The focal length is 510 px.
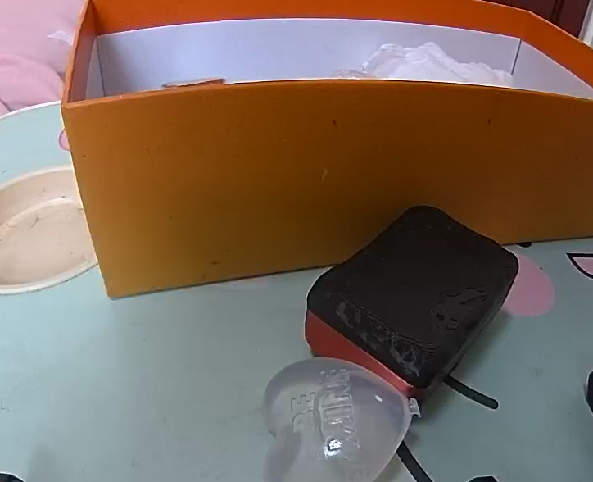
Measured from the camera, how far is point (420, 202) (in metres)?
0.159

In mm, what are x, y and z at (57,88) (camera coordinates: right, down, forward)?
(-199, -140, 388)

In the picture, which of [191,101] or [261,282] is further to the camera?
[261,282]

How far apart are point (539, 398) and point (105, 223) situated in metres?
0.138

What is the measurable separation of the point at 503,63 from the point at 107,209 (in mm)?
254

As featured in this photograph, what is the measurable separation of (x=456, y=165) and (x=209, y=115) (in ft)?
0.255

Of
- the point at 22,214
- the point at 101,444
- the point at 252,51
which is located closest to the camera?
the point at 101,444

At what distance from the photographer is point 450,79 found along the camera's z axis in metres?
0.232

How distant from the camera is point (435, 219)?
0.151m

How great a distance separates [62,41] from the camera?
18.44 inches

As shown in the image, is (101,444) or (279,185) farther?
(279,185)

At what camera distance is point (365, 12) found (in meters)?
0.240

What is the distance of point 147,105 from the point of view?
0.114 meters

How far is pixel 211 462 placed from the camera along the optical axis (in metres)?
0.113

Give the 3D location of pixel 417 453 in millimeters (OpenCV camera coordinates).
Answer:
(33, 54, 120)

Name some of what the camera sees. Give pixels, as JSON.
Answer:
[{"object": "clear heart-shaped lid", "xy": [330, 437]}]

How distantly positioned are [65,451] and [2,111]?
0.341 meters

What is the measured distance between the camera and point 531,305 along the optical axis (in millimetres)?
167
